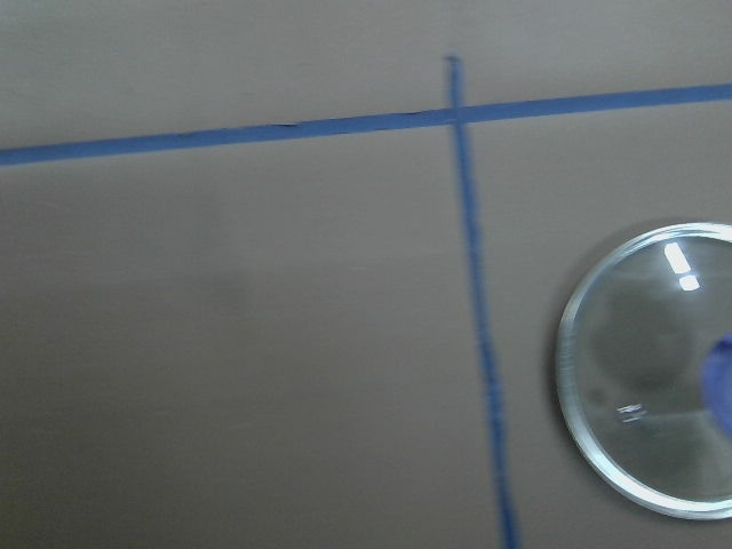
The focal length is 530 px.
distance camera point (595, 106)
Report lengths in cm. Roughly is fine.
32 cm
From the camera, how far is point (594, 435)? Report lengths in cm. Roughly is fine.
32 cm
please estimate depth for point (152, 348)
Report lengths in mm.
318 mm
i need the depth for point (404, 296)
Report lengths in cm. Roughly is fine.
32 cm
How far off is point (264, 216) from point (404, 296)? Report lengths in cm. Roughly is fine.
10 cm
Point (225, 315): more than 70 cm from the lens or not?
No
